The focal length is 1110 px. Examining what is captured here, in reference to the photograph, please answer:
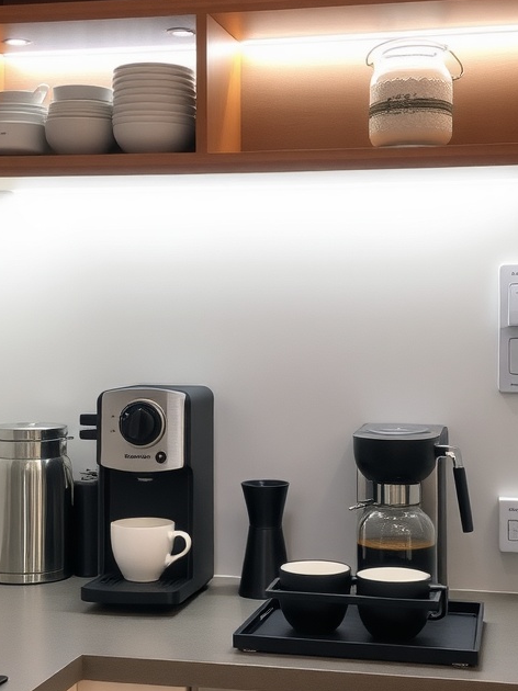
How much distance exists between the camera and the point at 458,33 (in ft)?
6.83

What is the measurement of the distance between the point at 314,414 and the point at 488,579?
0.46 metres

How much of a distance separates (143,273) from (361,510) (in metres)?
0.65

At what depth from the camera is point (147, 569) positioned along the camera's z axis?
1.94 meters

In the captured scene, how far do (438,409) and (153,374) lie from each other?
0.57 m

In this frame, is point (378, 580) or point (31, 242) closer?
point (378, 580)

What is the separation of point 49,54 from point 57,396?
69cm

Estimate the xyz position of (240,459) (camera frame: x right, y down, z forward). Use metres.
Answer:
(-0.04, 0.23, 2.21)

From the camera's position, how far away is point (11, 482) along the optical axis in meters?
2.09

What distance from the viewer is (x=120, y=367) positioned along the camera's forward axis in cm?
226

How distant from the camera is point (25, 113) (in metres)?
2.05

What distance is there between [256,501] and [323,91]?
0.80 meters

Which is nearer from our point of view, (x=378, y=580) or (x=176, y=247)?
(x=378, y=580)

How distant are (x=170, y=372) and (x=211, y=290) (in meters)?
0.19

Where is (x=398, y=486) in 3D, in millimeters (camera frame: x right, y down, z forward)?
(239, 241, 1902)

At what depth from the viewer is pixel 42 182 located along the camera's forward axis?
84.6 inches

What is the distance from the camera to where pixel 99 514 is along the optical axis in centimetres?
206

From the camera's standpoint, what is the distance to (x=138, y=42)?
6.97 feet

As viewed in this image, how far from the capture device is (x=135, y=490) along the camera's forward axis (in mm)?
2042

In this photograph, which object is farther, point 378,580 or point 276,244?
point 276,244

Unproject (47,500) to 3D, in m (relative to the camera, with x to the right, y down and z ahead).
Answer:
(-0.40, 0.30, 2.11)
